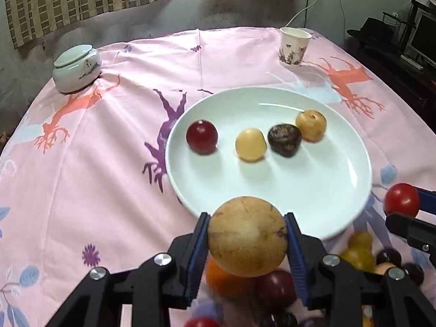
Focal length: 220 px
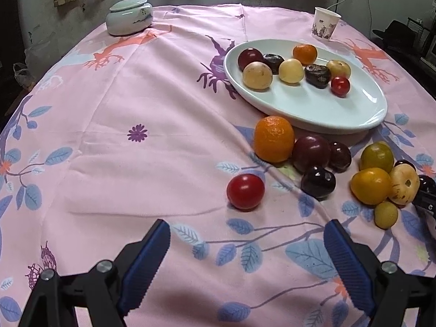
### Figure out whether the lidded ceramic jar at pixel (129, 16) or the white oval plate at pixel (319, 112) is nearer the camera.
The white oval plate

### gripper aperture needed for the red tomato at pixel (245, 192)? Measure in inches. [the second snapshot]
1.2in

